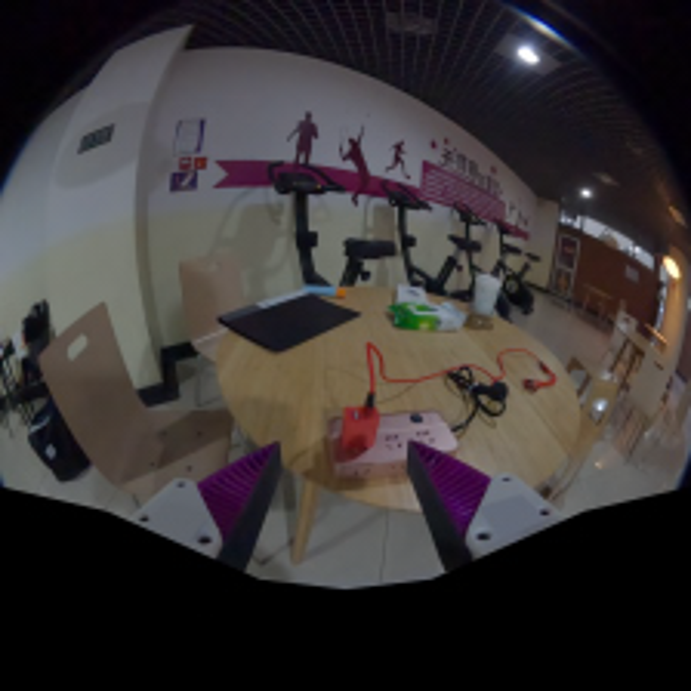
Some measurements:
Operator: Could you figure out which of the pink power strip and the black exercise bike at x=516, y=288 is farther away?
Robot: black exercise bike
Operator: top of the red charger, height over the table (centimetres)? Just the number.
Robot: 7.8
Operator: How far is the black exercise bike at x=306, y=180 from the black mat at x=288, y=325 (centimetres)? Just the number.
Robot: 136.8
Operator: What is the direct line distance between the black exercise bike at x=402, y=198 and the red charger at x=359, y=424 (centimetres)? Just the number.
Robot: 236.1
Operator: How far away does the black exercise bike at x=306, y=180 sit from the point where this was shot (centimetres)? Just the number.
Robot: 153.0
